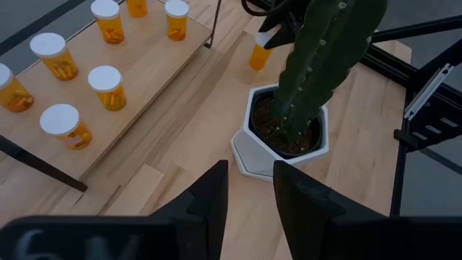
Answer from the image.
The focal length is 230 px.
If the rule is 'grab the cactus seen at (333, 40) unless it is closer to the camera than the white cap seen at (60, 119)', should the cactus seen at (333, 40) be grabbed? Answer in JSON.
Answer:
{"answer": "no"}
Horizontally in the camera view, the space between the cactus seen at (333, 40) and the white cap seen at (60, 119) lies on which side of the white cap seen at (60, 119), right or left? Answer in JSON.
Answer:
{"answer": "right"}
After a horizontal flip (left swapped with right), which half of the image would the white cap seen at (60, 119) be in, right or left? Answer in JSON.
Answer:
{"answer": "right"}
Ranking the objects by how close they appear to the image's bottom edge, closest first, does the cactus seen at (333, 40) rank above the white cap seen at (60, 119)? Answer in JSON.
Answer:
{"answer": "no"}
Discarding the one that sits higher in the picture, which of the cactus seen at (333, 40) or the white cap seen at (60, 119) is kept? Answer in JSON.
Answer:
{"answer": "the white cap"}
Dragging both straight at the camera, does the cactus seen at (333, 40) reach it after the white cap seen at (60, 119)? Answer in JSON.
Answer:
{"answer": "no"}
